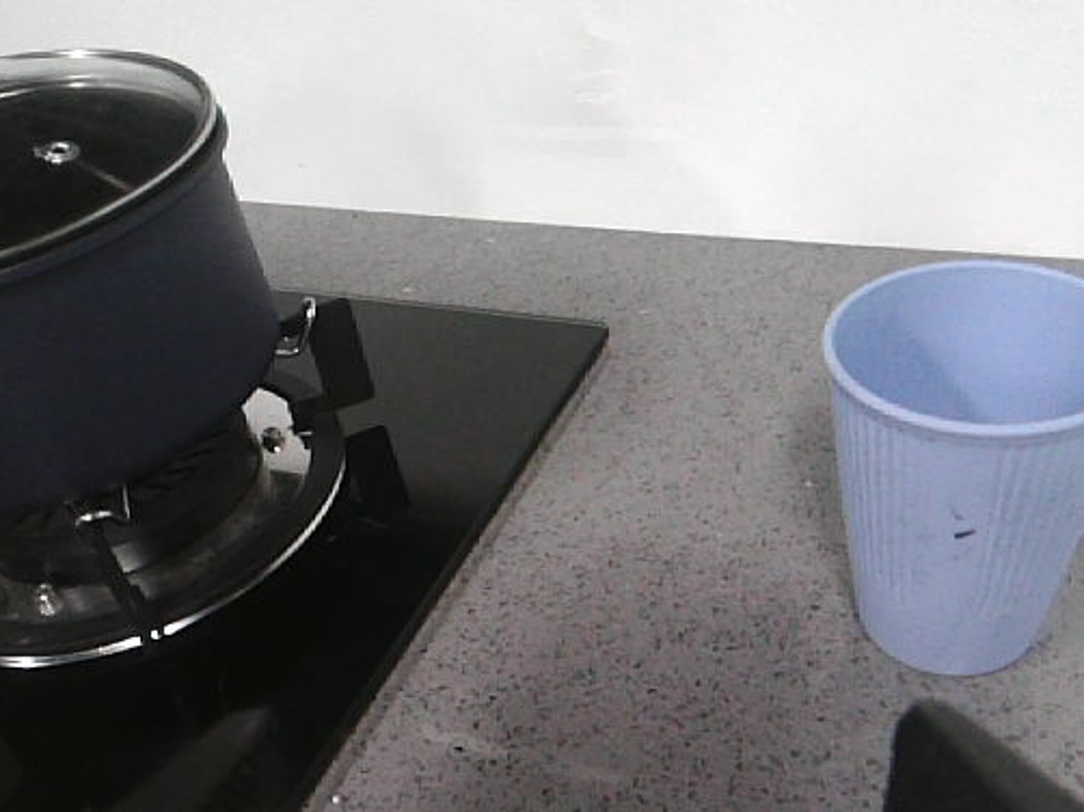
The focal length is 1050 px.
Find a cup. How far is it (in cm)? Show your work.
Position in the image: (987, 376)
Edges: (867, 632), (1026, 263)
Span in the image = sqrt((1026 - 867)^2 + (632 - 263)^2) = 402 px
True span ≈ 12.2 cm
Distance = focal length * true span / span in the image = 1050 * 12.2 / 402 = 31.9 cm
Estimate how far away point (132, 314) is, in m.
0.328
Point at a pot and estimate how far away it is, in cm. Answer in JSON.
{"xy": [89, 322], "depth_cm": 31.8}
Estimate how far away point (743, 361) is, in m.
0.481
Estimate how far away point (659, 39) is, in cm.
51.5
